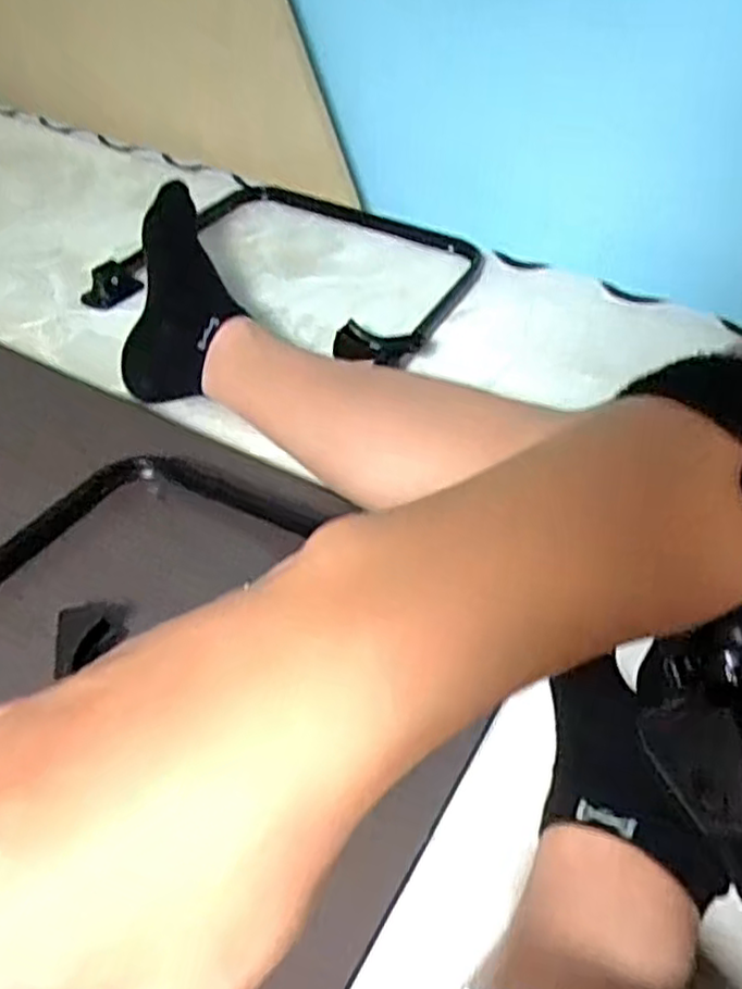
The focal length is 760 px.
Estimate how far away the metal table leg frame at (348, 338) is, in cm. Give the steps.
Endpoints: (108, 260), (441, 326)
True size ~ 32.9 cm
Apparent size = sqrt((441 - 108)**2 + (326 - 260)**2) = 339 px
Depth = focal length * true size / apparent size = 760 * 32.9 / 339 = 73.8 cm
